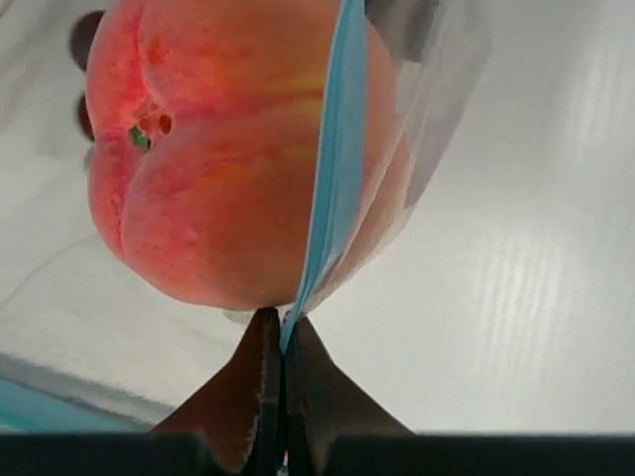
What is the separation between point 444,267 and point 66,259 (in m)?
0.22

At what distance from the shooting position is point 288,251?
12.4 cm

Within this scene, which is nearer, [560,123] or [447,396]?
[560,123]

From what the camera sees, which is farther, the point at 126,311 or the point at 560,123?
the point at 126,311

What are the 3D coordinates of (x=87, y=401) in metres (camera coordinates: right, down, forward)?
(-0.144, 0.102, 0.384)

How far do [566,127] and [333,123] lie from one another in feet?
0.55

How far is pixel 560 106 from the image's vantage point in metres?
0.25

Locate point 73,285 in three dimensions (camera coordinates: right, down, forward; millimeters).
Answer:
(-144, 28, 365)

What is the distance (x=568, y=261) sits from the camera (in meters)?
0.27

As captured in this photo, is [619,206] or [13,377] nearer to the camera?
[619,206]

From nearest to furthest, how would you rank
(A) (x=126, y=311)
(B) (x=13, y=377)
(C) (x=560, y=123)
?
(C) (x=560, y=123), (A) (x=126, y=311), (B) (x=13, y=377)

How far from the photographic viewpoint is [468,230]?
279 millimetres

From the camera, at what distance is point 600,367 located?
28.0 cm

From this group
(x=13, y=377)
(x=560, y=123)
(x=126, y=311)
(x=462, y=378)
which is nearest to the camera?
(x=560, y=123)

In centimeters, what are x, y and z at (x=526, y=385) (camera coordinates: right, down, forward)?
(9.6, 6.8, 29.3)

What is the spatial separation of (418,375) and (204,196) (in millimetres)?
215

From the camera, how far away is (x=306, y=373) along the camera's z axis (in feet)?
0.34

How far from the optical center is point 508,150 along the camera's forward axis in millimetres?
264

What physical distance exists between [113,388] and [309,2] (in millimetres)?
309

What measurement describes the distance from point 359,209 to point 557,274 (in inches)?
6.86

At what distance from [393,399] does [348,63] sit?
0.752 ft

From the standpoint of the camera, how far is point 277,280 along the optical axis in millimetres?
126

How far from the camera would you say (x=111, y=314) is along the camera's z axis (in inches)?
14.09
